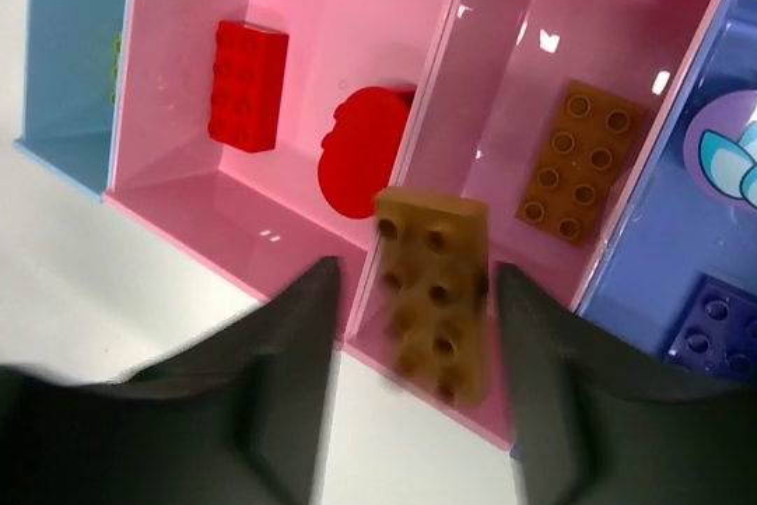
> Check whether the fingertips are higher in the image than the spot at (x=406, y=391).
Yes
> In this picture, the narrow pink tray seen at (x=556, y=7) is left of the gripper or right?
Right
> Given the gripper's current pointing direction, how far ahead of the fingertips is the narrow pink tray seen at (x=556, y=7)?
124 mm
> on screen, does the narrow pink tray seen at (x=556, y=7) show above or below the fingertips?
Above
